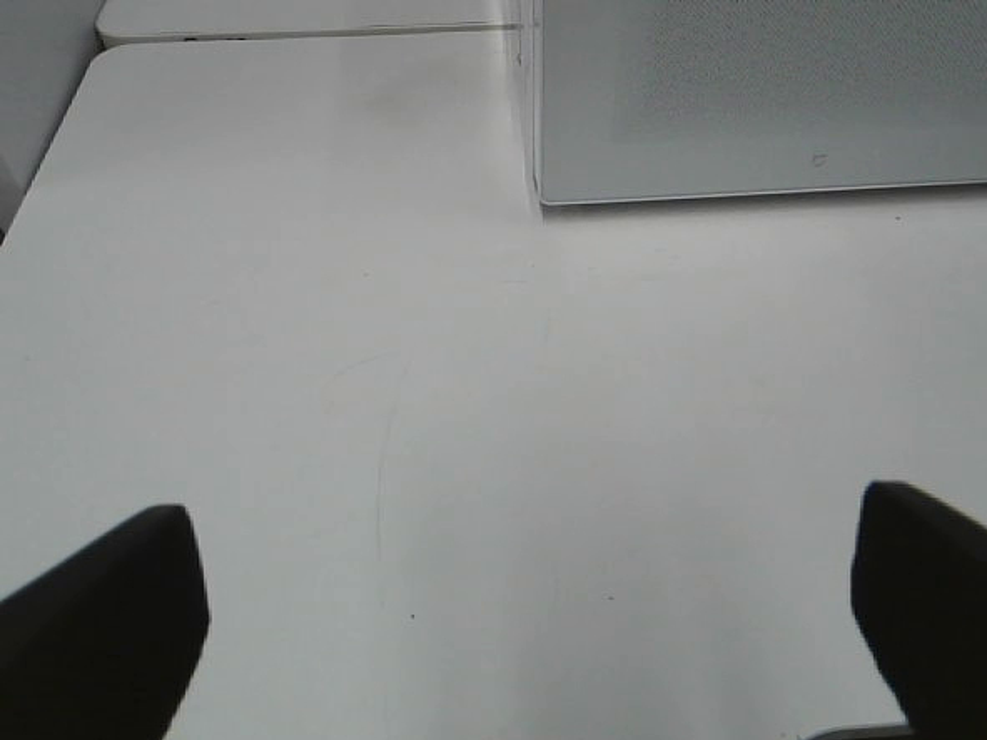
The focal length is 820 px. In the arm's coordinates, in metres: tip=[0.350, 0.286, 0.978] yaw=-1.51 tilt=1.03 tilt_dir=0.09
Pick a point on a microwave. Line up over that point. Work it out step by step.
Microwave: at (658, 99)
Spot straight below the gripper: below the picture
Error right in the picture: about 0.070 m
Error up in the picture: about 0.371 m
Picture right, in the arm's axes = (cos(yaw), sin(yaw)) = (cos(-1.51), sin(-1.51)) = (0.061, -0.998)
Picture up, in the arm's axes = (-sin(yaw), cos(yaw)) = (0.998, 0.061)
Move = error right * picture right + error up * picture up = 0.070 * (0.061, -0.998) + 0.371 * (0.998, 0.061) = (0.375, -0.047) m
New position = tip + move = (0.350, 0.286) + (0.375, -0.047) = (0.725, 0.239) m
Length of the move = sqrt(0.375^2 + (-0.047)^2) = 0.378 m
Lined up before moving (within 0.02 m)? 0.378 >= 0.02, so no
